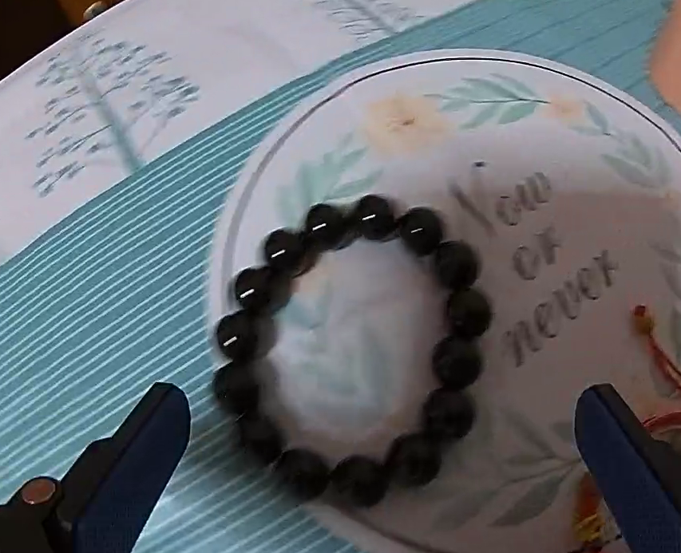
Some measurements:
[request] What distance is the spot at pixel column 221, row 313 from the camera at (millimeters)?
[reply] roughly 156 mm
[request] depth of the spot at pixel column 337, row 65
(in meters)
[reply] roughly 0.199 m
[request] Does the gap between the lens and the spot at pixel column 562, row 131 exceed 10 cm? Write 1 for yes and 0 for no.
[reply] 1
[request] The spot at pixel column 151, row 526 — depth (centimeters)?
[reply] roughly 12.9 cm
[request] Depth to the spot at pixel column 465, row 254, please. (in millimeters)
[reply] roughly 145 mm
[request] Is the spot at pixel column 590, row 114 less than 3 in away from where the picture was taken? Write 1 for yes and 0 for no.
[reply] 0
